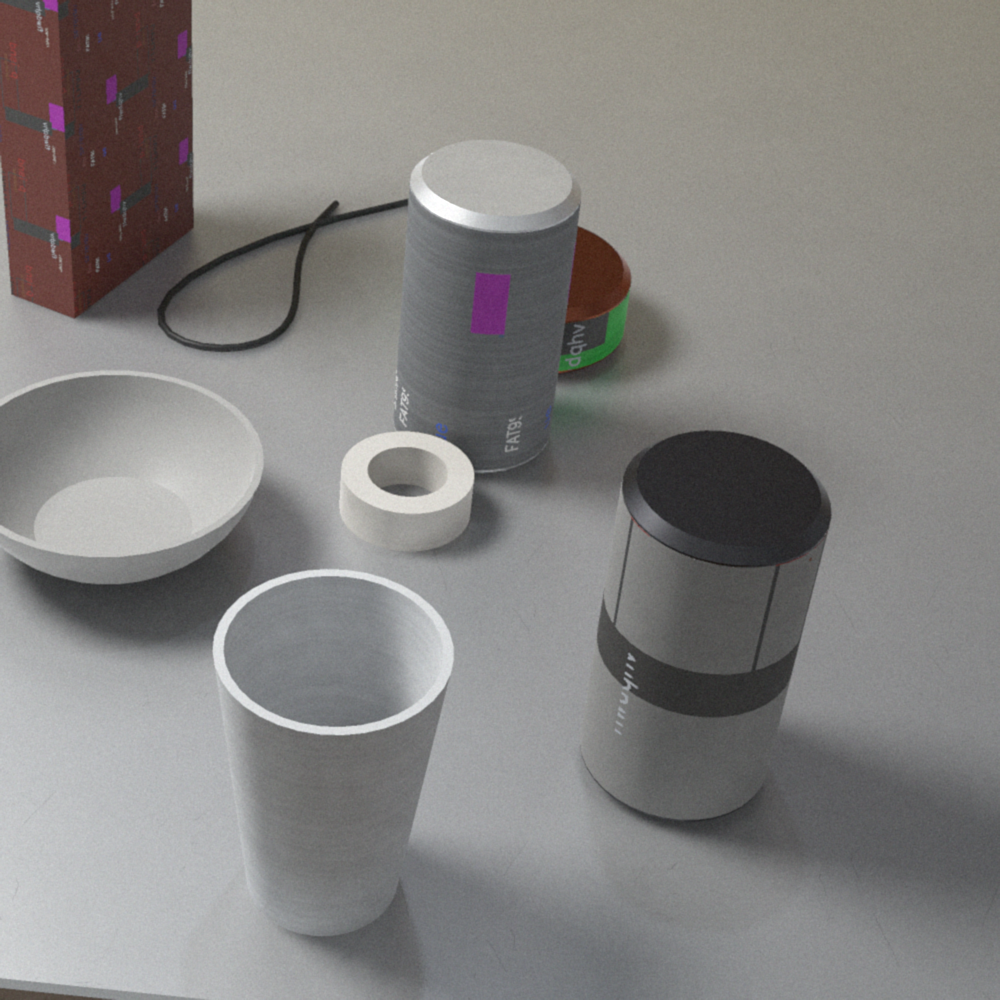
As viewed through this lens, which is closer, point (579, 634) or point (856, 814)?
point (856, 814)

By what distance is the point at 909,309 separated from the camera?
3.039 feet

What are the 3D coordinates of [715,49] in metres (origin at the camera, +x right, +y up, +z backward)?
(0.125, 0.262, -1.130)

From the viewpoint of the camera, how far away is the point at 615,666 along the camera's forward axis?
0.629 metres

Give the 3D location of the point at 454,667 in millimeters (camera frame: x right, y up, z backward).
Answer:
(-17, -61, -706)

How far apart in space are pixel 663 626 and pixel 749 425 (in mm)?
254

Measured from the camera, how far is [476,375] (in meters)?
0.761

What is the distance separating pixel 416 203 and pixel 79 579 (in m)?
0.188

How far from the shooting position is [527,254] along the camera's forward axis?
72.9 cm

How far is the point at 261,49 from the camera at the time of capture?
1.077 metres

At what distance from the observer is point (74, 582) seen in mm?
724

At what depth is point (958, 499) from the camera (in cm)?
81.3

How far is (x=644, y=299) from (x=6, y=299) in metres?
0.291

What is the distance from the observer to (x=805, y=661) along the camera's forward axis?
2.382 ft

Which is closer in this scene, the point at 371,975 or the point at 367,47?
the point at 371,975

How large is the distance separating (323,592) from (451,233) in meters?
0.189

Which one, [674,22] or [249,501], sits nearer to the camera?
[249,501]

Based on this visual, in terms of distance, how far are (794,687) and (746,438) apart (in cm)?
12.9

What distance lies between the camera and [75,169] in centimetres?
81.5

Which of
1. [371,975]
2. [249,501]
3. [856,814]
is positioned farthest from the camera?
[249,501]

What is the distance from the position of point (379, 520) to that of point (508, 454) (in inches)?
2.77

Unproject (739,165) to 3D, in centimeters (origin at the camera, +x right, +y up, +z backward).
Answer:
(12.6, 17.6, -102.3)

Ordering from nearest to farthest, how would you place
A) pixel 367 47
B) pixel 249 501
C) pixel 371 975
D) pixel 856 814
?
pixel 371 975 → pixel 856 814 → pixel 249 501 → pixel 367 47
